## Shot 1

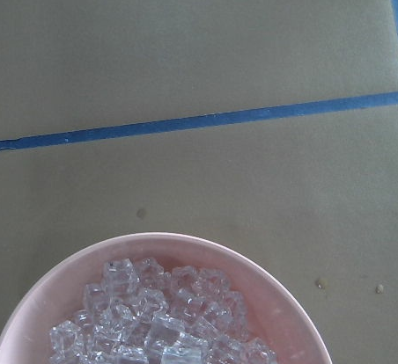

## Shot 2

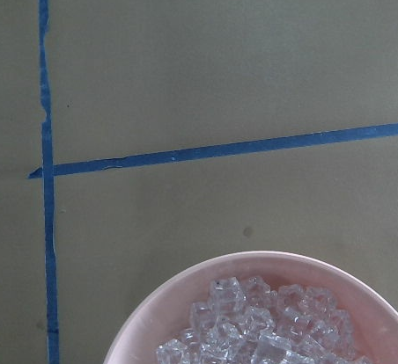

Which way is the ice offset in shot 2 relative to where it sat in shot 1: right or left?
right
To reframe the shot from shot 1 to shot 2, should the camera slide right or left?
left
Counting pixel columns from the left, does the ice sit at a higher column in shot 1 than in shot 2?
no
